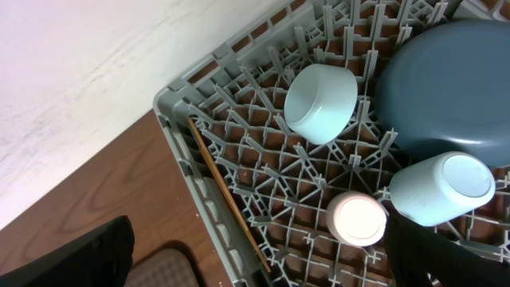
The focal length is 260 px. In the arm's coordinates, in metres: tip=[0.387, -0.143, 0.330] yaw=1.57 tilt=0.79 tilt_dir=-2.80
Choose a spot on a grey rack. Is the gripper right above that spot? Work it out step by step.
Grey rack: pixel (347, 34)
Going straight down, the gripper lands at: (322, 228)
Error right in the picture ≈ 0.062 m
Error up in the picture ≈ 0.272 m
Picture right, in the arm's axes = (cos(yaw), sin(yaw)) = (cos(1.57), sin(1.57)) = (0.001, 1.000)
Picture up, in the arm's axes = (-sin(yaw), cos(yaw)) = (-1.000, 0.001)
Move = error right × picture right + error up × picture up = 0.062 × (0.001, 1.000) + 0.272 × (-1.000, 0.001) = (-0.272, 0.062) m
Goal = tip + move = (0.387, -0.143) + (-0.272, 0.062) = (0.115, -0.081) m
Distance to move = √((-0.272)² + 0.062²) = 0.279 m
Lined up (within 0.02 m)? 0.279 ≥ 0.02, so no
